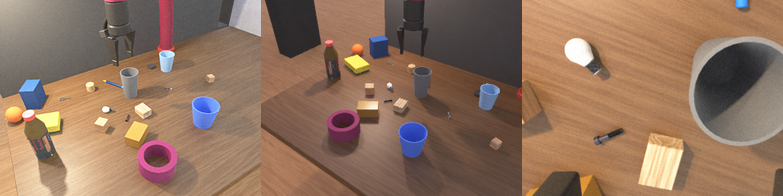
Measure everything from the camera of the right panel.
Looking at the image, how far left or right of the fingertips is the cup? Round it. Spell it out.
six centimetres right
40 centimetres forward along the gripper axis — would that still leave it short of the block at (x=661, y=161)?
no
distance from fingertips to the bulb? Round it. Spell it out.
eighteen centimetres
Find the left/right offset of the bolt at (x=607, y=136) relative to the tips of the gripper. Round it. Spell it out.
eight centimetres left
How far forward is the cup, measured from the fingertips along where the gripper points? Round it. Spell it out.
fourteen centimetres
